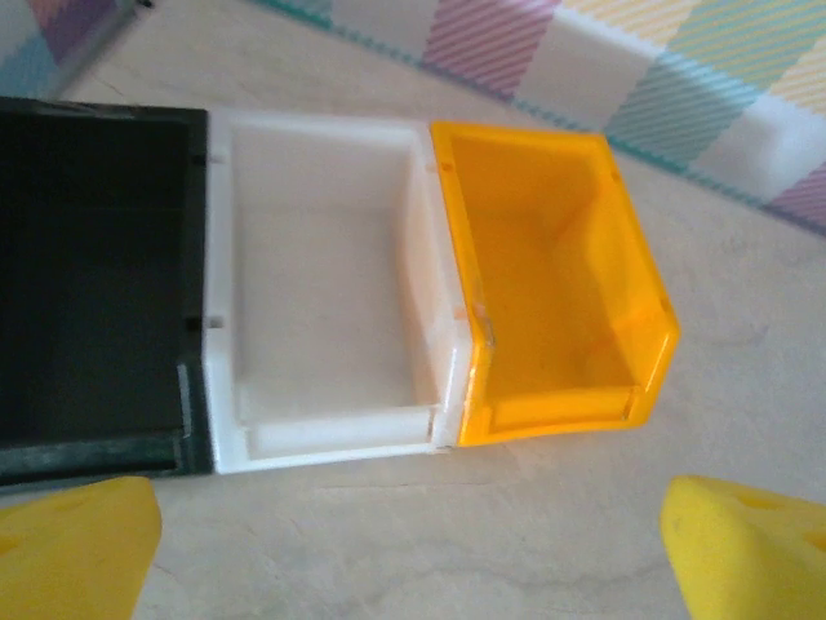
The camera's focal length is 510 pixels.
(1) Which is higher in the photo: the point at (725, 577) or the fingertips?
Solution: the fingertips
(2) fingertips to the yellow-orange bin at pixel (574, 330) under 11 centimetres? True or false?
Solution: false
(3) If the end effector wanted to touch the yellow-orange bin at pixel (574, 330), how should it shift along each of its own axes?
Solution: 11.5 centimetres to the right, 8.9 centimetres down and 23.5 centimetres forward
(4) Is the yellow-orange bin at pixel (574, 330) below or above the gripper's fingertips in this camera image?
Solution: above
